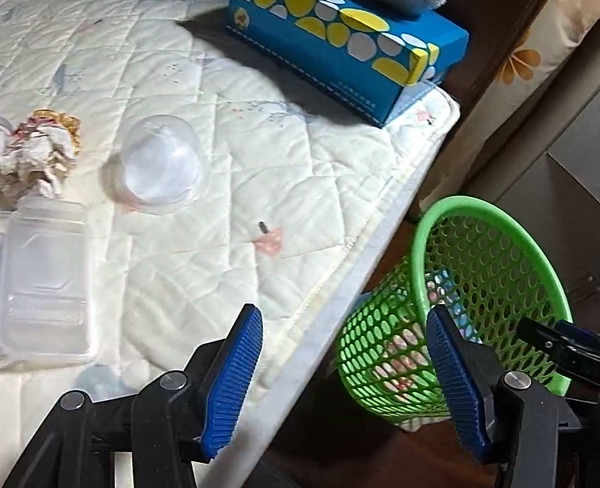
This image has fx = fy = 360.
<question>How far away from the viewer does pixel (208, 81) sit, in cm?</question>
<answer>It's 29.9 cm away.</answer>
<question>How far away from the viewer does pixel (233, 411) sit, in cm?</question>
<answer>It's 9.0 cm away.</answer>
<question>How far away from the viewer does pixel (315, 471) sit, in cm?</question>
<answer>It's 65.5 cm away.</answer>
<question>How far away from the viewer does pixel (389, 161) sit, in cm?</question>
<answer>It's 29.6 cm away.</answer>
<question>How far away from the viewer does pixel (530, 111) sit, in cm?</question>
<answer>It's 73.3 cm away.</answer>
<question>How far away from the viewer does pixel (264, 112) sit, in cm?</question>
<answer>It's 29.2 cm away.</answer>
